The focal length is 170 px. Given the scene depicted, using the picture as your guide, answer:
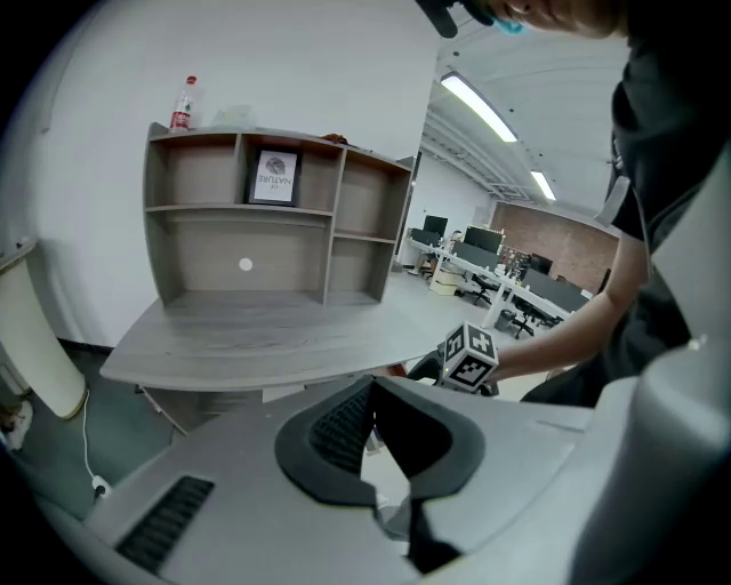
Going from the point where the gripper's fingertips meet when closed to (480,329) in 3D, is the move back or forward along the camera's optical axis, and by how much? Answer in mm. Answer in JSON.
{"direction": "forward", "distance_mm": 153}

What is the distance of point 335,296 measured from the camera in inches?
29.14

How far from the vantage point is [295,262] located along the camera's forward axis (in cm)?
67.0

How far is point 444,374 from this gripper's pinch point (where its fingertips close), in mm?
207

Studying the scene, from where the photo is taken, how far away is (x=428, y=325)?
6.688 ft

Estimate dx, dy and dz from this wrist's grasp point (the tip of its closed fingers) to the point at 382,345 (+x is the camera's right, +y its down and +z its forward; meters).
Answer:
(0.036, 0.118, 0.410)

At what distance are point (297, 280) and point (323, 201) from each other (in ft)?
1.118

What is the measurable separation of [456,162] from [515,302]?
9.902 ft

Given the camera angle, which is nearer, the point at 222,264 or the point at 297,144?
the point at 297,144

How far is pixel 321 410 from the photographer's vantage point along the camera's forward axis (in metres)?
0.065

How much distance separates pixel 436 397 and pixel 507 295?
3.114 meters

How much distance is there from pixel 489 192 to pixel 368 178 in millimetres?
5210

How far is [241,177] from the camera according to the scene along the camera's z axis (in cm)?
41.1

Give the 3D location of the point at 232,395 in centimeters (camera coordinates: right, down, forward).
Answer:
(-63.3, 49.4, 60.9)

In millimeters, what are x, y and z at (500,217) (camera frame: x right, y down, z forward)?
(3738, -2054, 3948)

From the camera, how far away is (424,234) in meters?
3.199

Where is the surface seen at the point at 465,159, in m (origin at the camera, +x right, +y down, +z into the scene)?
(2.042, -2.755, 2.822)

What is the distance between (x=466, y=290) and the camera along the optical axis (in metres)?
3.310

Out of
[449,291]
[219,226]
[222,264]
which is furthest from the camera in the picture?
[449,291]

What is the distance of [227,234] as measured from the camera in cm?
51.4

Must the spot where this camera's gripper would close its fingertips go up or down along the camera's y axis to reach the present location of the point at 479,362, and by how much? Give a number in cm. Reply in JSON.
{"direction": "down", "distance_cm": 5.6}

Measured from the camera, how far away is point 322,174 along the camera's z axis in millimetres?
556

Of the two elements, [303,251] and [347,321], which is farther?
[303,251]

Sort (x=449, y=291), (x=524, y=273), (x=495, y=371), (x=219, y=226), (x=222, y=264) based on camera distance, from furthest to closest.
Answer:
(x=449, y=291), (x=524, y=273), (x=222, y=264), (x=219, y=226), (x=495, y=371)

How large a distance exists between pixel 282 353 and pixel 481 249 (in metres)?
2.672

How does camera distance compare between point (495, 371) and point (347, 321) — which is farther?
point (347, 321)

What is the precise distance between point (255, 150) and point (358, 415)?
735 millimetres
